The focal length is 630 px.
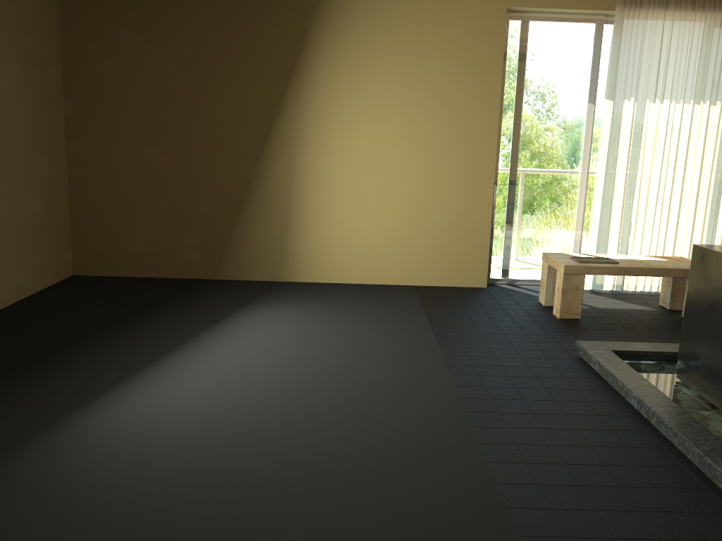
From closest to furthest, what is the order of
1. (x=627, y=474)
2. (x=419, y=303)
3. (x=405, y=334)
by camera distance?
(x=627, y=474) → (x=405, y=334) → (x=419, y=303)

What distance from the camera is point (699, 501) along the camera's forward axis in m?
2.21

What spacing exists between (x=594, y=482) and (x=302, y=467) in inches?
42.8

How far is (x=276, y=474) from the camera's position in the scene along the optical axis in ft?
7.53

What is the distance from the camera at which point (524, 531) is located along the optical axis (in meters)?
2.00

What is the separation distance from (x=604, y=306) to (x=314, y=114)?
2794 millimetres

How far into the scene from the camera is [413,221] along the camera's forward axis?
17.5 ft

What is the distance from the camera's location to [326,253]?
211 inches

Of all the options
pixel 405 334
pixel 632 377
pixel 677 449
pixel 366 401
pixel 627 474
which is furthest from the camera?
pixel 405 334

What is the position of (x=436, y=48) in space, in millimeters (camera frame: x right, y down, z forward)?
(614, -1724, 5062)

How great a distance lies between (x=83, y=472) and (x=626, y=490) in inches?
77.5

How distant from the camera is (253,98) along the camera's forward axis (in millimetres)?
5117

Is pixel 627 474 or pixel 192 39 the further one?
pixel 192 39

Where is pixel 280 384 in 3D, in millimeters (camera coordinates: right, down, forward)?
(-402, 620, 3143)

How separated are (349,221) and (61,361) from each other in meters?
2.62

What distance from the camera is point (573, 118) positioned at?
535 centimetres

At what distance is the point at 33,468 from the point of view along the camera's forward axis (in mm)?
2283

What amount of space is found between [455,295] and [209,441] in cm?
298

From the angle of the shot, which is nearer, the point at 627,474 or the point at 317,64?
the point at 627,474

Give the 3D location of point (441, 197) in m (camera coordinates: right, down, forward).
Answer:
(0.68, -0.54, 5.29)

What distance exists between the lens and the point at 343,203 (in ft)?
17.3

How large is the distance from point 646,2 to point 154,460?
16.1 feet
